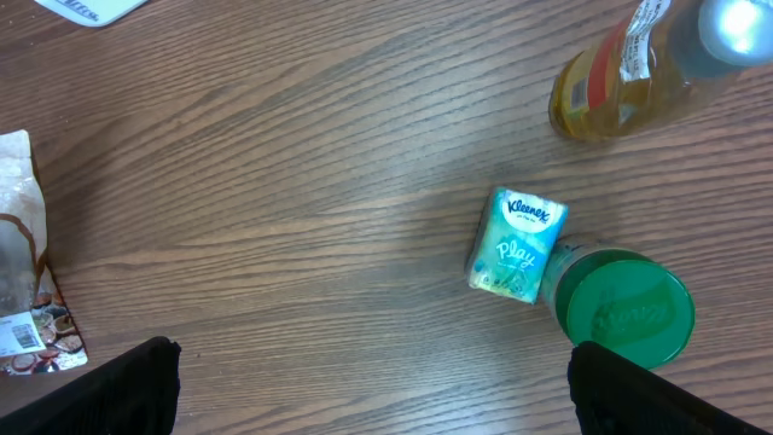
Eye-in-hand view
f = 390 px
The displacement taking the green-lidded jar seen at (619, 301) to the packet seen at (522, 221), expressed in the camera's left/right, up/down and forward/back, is 4cm left, 4cm up and 5cm forward.
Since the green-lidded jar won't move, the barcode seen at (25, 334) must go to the right in the image to meet it.
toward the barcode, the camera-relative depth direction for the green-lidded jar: farther
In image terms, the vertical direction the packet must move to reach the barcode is down.
